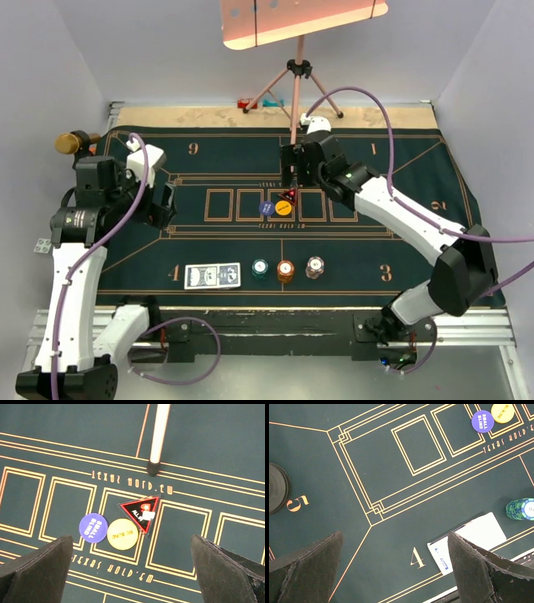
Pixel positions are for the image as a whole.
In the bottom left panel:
> The blue disc at (93, 527) is on the left or the right of the end effector?
A. left
B. right
A.
> Advance the TCP 6 cm along its approach direction: would it remain short of the blue disc at (93, 527)?
A. No
B. Yes
B.
